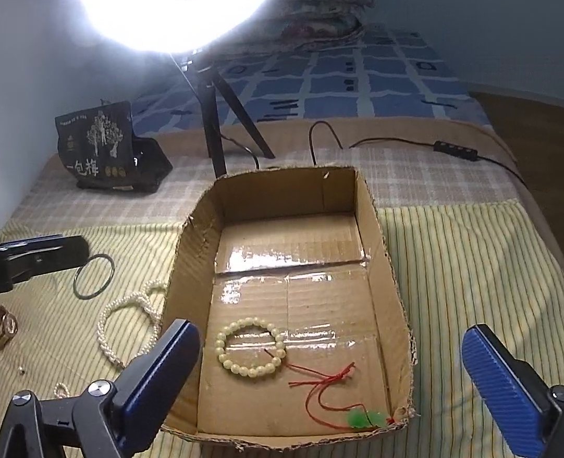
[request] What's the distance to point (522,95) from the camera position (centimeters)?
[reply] 129.8 centimeters from the camera.
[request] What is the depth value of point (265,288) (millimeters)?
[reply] 309 millimeters or so.
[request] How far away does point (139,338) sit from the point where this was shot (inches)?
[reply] Point (139,338) sits about 11.5 inches away.
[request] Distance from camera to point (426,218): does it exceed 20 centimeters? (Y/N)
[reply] Y.
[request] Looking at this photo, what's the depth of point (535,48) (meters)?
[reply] Its depth is about 1.090 meters.
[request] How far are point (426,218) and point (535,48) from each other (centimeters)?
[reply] It's about 166.0 centimeters.
